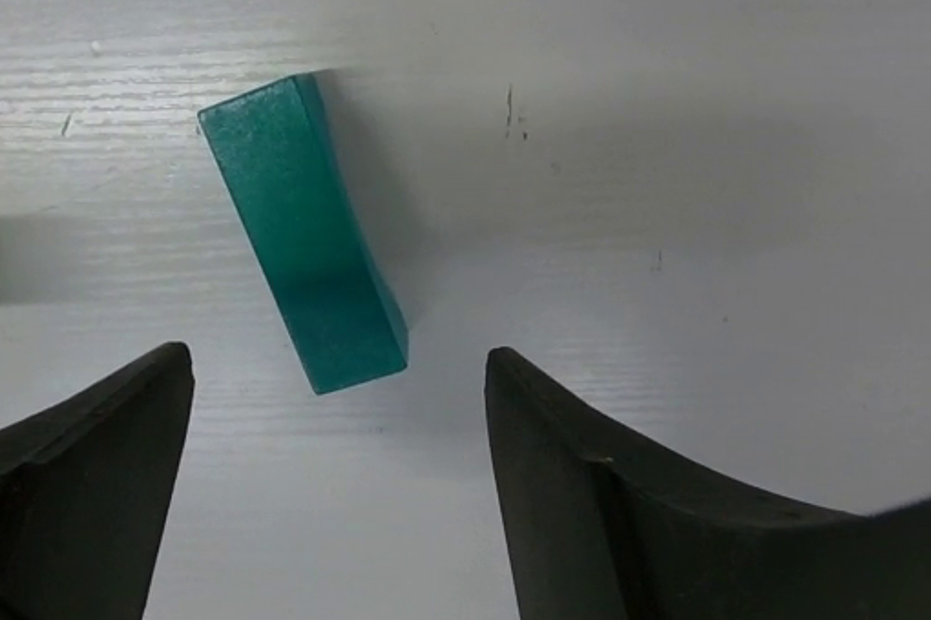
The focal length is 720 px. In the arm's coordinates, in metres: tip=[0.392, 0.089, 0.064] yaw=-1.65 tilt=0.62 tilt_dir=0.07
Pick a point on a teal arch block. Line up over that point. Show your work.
Teal arch block: pixel (267, 137)
Going straight down, the gripper lands at: (348, 326)
Offset right in the image ≈ -0.018 m
Offset up in the image ≈ 0.045 m
Image right, in the arm's axes = (cos(yaw), sin(yaw)) = (cos(-1.65), sin(-1.65)) = (-0.079, -0.997)
Image up, in the arm's axes = (-sin(yaw), cos(yaw)) = (0.997, -0.079)
Move = offset right · image right + offset up · image up = -0.018 · (-0.079, -0.997) + 0.045 · (0.997, -0.079) = (0.046, 0.014) m
Goal = tip + move = (0.392, 0.089) + (0.046, 0.014) = (0.438, 0.103) m
Distance to move = √(0.046² + 0.014²) = 0.048 m
Lined up already (within 0.02 m)? 0.048 ≥ 0.02, so no
